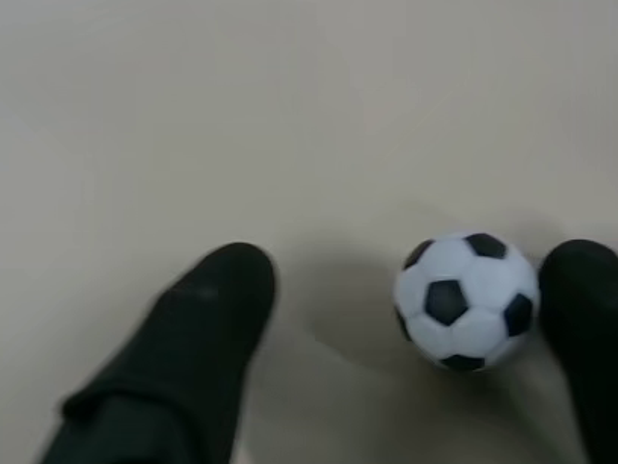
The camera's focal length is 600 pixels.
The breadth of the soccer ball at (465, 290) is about 2.2 cm.
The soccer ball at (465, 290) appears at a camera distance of 8.9 cm.
